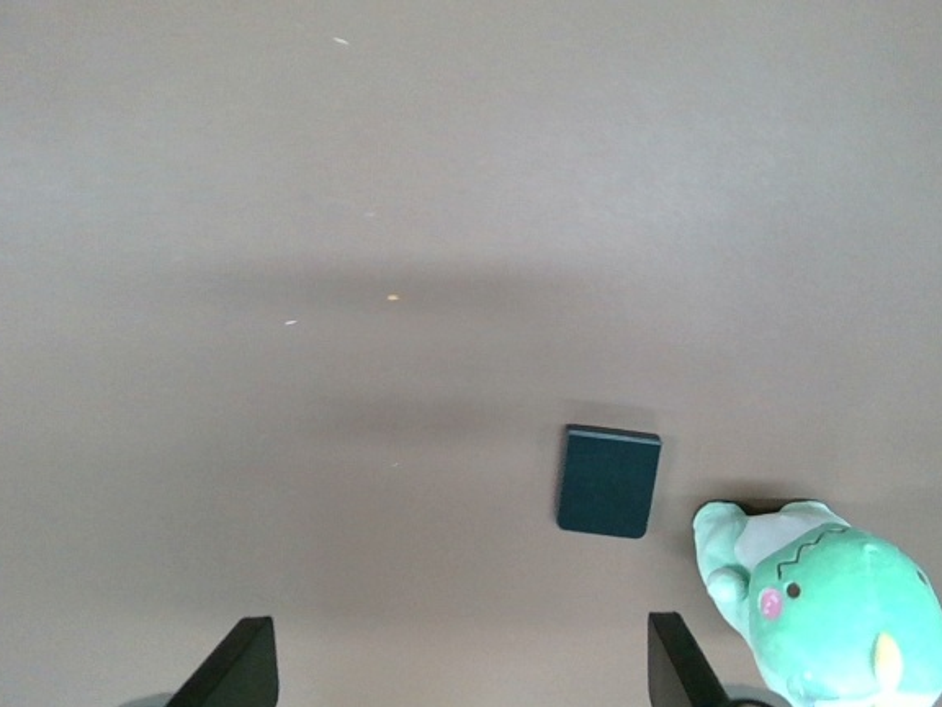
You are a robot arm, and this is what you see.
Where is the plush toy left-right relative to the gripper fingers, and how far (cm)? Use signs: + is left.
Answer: -18.4
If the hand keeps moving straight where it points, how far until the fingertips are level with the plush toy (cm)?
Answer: 16.0
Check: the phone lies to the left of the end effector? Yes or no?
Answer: no
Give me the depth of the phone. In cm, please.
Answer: 48.8
